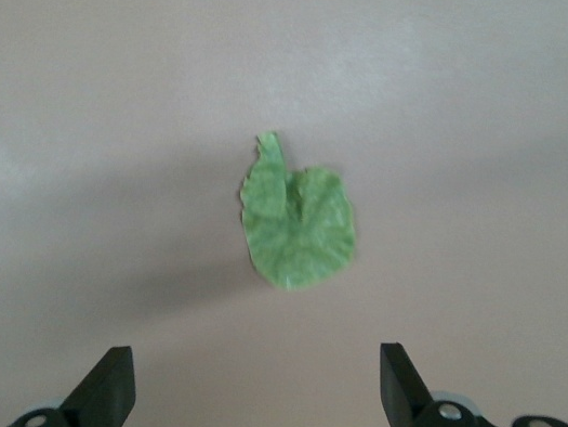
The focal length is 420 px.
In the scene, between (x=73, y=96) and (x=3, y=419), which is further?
(x=3, y=419)

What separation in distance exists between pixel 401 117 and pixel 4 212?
0.386 m

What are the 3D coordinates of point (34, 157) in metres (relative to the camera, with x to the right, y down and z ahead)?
(-0.231, -0.052, 0.384)

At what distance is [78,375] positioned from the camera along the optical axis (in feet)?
1.421

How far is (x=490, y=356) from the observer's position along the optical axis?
44.7 centimetres

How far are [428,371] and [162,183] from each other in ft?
1.102

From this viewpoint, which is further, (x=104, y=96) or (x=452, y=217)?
(x=452, y=217)

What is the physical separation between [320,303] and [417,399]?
313 mm

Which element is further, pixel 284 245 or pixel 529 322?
pixel 529 322

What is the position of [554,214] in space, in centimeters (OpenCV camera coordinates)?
(27.1, 0.1, 41.6)

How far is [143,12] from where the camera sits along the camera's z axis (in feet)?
1.185

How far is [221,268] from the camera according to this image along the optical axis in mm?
414

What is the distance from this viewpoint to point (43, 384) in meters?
0.434

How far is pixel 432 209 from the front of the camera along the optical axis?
41.0 cm

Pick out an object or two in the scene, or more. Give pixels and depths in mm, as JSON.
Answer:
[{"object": "leaf", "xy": [295, 221], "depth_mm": 405}]

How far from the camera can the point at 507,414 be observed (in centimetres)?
46.4

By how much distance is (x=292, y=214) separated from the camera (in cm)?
40.4

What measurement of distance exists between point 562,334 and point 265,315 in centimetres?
31.6
